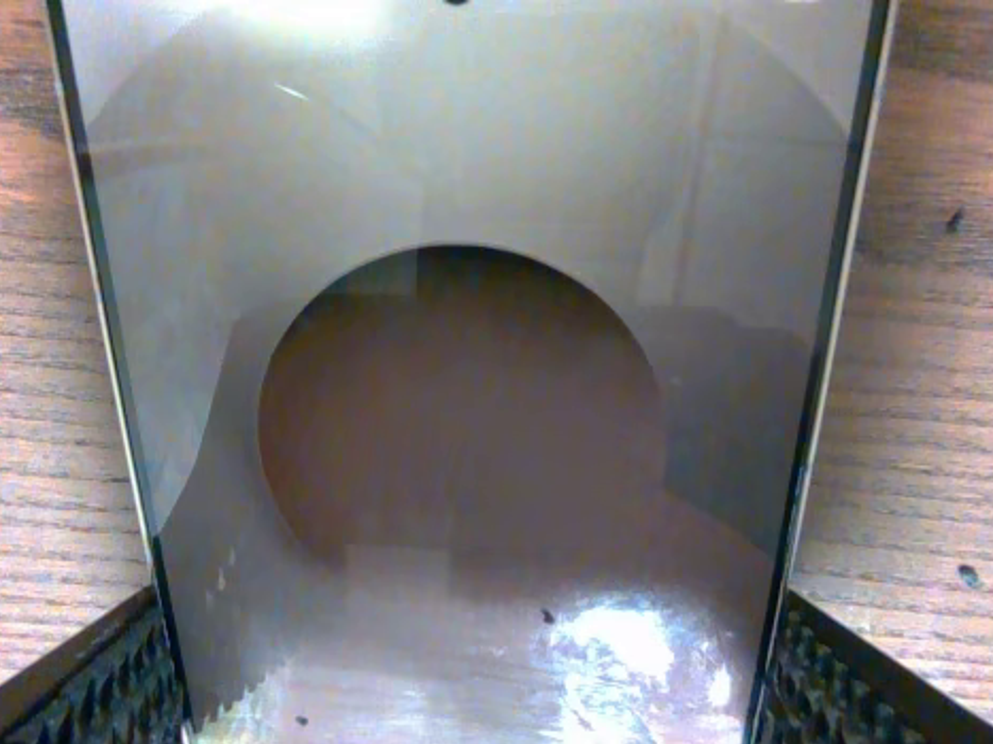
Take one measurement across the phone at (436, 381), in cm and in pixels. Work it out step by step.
Real size ≈ 8.6 cm
Endpoints: (115, 381), (826, 381)
Apparent size = 826 - 115 = 711 px
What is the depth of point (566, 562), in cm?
9.0
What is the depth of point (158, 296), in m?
0.079
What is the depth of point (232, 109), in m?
0.072
